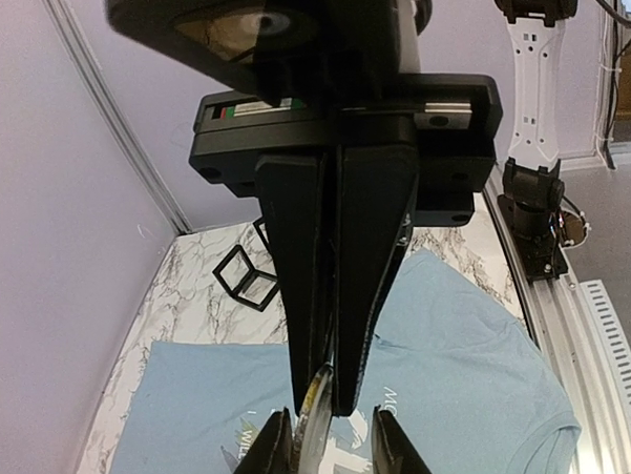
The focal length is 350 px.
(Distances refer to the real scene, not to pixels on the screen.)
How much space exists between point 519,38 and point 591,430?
45.3cm

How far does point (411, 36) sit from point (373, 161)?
0.129 feet

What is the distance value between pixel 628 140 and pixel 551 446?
0.702 metres

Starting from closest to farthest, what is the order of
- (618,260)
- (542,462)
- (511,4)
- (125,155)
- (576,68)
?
(542,462)
(511,4)
(618,260)
(576,68)
(125,155)

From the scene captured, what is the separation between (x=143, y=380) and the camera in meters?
0.534

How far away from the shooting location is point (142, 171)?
0.769m

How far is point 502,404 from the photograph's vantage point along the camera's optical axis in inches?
13.13

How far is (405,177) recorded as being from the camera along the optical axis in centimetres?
8.9

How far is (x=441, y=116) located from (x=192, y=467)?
502 mm

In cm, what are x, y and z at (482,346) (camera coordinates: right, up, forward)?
(20.9, -13.7, 39.6)

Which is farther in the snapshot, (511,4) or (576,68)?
(576,68)

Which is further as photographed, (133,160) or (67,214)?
(133,160)

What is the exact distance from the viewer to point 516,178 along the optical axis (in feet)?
1.382

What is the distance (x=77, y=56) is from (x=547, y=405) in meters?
0.998

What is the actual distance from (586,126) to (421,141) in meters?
0.707

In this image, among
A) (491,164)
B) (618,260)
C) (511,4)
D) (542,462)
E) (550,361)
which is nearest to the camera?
(491,164)

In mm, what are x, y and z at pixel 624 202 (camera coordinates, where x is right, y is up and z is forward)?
(557, 66, 469)

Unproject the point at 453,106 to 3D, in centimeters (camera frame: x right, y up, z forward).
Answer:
(4.1, 3.9, 9.6)

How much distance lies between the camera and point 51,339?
0.486 m

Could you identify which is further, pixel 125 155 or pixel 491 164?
pixel 125 155

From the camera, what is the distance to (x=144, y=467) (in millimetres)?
408

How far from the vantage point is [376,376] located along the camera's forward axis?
0.420m

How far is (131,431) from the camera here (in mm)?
461
